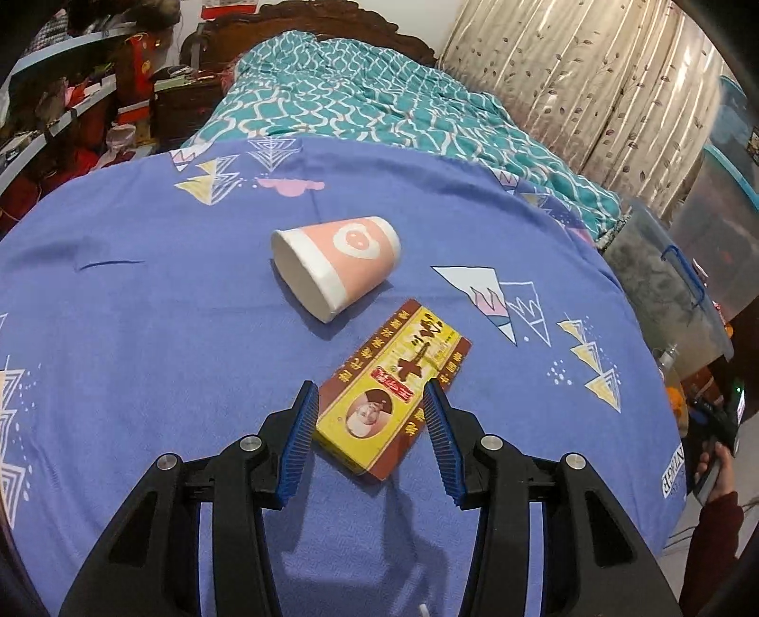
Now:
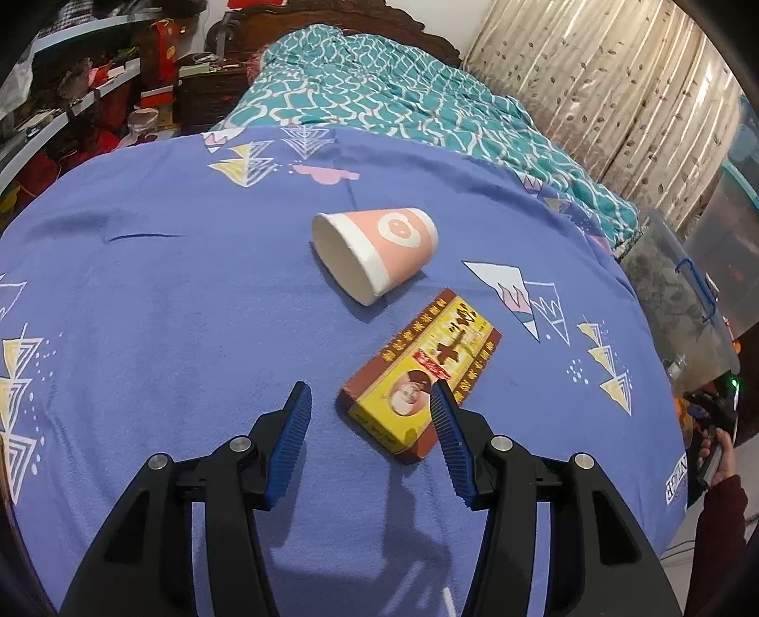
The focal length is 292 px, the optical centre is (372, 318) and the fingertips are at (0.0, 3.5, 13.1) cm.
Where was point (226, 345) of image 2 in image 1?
[189, 370]
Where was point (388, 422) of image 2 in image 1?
[345, 445]
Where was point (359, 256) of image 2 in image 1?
[313, 273]
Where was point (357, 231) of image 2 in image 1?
[312, 246]
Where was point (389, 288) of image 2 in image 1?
[348, 304]
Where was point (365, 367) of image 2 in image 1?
[323, 388]
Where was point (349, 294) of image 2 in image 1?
[309, 311]
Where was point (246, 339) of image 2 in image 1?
[208, 363]
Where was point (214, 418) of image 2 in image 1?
[180, 443]
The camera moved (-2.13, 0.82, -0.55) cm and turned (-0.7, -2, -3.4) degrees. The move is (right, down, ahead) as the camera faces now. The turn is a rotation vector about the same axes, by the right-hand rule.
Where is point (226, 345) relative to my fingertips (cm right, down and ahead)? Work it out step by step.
In image 1: (189, 370)
Lens distortion: too large to triangulate
Depth ≈ 17.3 cm
Right of the camera ≈ -9.5 cm
Down from the camera ≈ 1.7 cm
Offset = (right, down, depth) - fingertips = (-9.5, 1.7, 17.3) - (0.0, 3.5, 13.1) = (-9.5, -1.8, 4.2) cm
Between the fingers? no
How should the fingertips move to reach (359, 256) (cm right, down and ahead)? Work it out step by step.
In image 1: (313, 273)
Lens distortion: small
Corrected for the turn = (313, 273) rotated by (0.7, 2, 3.4) degrees = (326, 267)
Disparity in x = 326 - 359 = -33 px
Pixels from centre = 326 - 372 = -46 px
Depth = (focal length · move right - pixels from centre · move ahead) / disparity = (292 · (-2.13) - (-46) · (-0.55)) / (-33) = (-621.96 - 25.3) / (-33) = -647.26 / (-33) = 19.6 cm
Right of the camera = (x - centre x) · depth / focal length = (359 - 372) · 19.6 / 292 = -0.9 cm
Down from the camera = (y - centre y) · depth / focal length = (256 - 318) · 19.6 / 292 = -4.2 cm
Offset = (right, down, depth) - fingertips = (-0.9, -4.2, 19.6) - (0.0, 3.5, 13.1) = (-0.9, -7.7, 6.5) cm
Between the fingers? no
